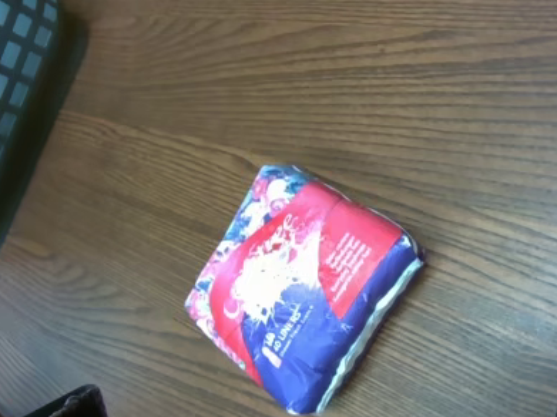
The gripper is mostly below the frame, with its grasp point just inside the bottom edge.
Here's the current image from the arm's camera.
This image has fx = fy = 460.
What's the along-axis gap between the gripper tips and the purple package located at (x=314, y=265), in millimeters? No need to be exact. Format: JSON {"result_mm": 181}
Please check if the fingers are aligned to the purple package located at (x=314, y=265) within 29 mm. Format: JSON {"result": false}
